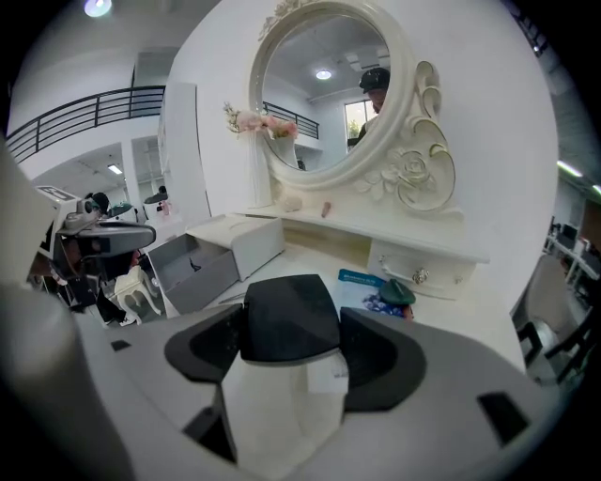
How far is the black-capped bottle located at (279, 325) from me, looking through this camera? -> 9.6 cm
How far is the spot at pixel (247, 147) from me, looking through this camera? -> 36.5 cm
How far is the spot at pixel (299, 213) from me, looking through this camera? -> 32.7 cm
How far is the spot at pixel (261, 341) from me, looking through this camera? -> 8.9 cm
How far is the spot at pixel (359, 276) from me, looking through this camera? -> 23.1 cm
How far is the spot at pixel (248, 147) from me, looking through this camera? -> 36.3 cm
